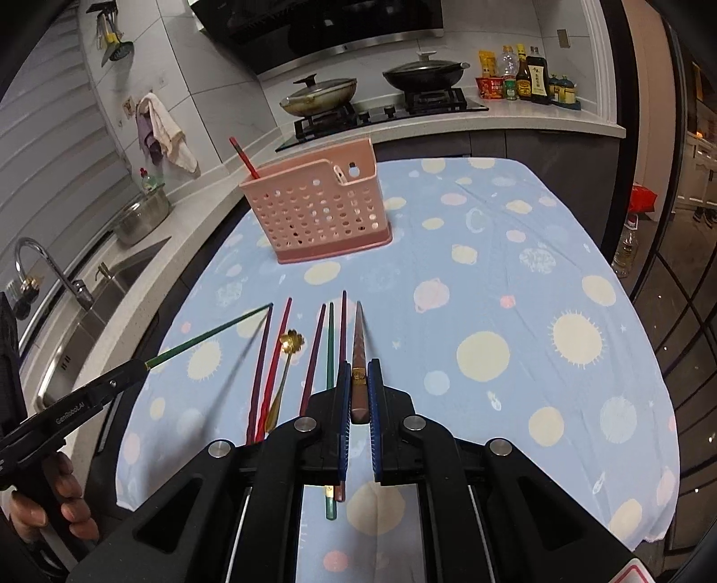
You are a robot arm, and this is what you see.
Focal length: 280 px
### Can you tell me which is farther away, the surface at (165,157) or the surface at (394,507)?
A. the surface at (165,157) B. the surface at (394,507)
A

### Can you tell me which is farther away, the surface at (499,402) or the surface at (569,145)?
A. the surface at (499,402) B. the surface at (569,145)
B

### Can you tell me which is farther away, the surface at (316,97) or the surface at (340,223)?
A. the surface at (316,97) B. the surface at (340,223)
A

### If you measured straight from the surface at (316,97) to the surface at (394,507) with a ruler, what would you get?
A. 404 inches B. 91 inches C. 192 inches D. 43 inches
D

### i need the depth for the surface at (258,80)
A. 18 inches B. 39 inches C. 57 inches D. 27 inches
B

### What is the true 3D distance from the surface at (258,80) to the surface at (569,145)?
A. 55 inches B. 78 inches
A

